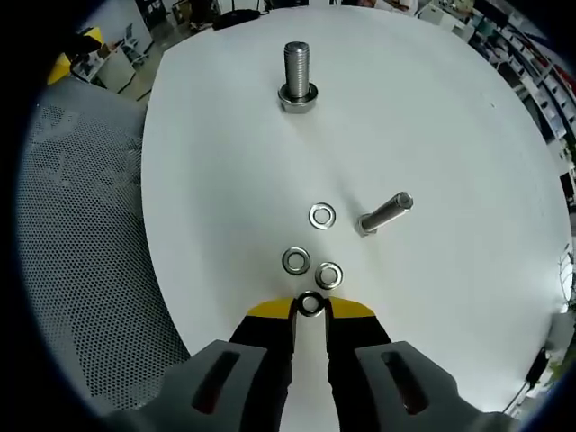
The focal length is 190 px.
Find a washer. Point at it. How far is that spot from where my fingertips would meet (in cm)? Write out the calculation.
Where the fingertips would meet: pixel (316, 293), depth ≈ 12.8 cm
Washer: pixel (320, 225), depth ≈ 13.9 cm
Ahead = object depth - fingertip depth = 13.9 - 12.8 = 1.1 cm
Right of the fingertips ≈ 0.4 cm
Down from the fingertips ≈ -4.8 cm
Distance = √(ahead² + right² + down²) = √(1.1² + 0.4² + (-4.8)²) = 4.9 cm
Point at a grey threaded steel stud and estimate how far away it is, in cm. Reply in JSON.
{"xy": [299, 94], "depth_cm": 14.2}
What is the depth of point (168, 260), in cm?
13.3
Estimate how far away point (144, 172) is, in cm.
15.5
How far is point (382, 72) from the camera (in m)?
0.188
